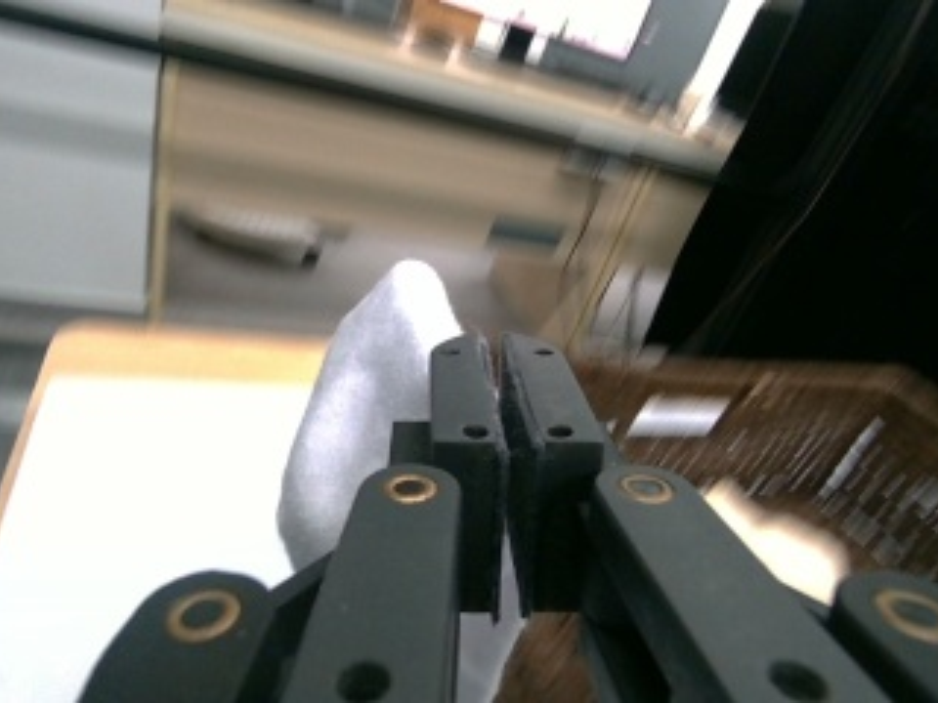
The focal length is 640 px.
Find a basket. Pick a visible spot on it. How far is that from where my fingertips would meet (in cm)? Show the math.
Where the fingertips would meet: pixel (480, 393), depth ~ 11.4 cm
Basket: pixel (854, 449), depth ~ 50.0 cm
Forward = object depth - fingertip depth = 50.0 - 11.4 = 38.6 cm
Right of the fingertips ~ 33.0 cm
Down from the fingertips ~ 7.0 cm
Distance = sqrt(forward**2 + right**2 + down**2) = sqrt(38.6**2 + 33.0**2 + 7.0**2) = 51.3 cm
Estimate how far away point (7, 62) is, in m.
1.151
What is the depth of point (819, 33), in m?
1.314
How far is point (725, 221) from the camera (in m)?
1.559
